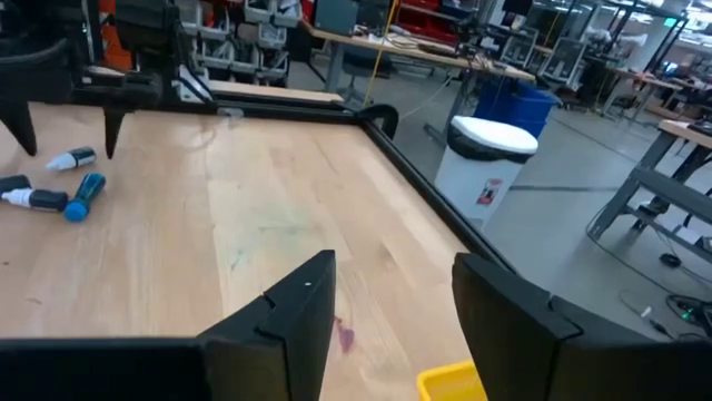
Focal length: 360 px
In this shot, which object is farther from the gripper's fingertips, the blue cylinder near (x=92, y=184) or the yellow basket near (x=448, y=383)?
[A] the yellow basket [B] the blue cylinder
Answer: [B]
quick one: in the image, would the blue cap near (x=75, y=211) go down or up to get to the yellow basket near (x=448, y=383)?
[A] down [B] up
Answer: [A]
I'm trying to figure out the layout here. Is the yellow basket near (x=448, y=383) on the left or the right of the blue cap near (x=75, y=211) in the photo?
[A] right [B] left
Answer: [A]
